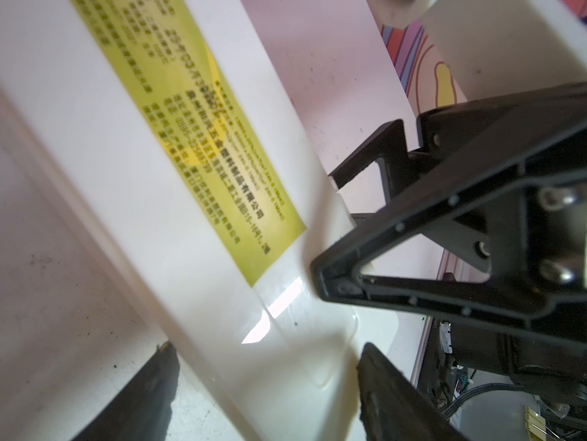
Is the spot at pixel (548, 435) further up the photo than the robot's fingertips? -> No.
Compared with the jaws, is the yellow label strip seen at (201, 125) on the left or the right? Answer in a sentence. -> With respect to the fingers, the yellow label strip seen at (201, 125) is located on the left.
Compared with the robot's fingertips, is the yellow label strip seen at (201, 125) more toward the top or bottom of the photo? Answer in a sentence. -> The yellow label strip seen at (201, 125) is closer to the top edge than the robot's fingertips.
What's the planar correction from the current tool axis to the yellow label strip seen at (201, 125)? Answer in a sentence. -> The sideways and vertical offset from the gripper's axis to the yellow label strip seen at (201, 125) is 1.9 centimetres to the left and 7.7 centimetres up.
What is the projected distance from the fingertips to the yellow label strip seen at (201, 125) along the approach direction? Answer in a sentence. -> Counting only the direction the gripper points, the yellow label strip seen at (201, 125) is ahead of the jaw tips by 1.7 centimetres.
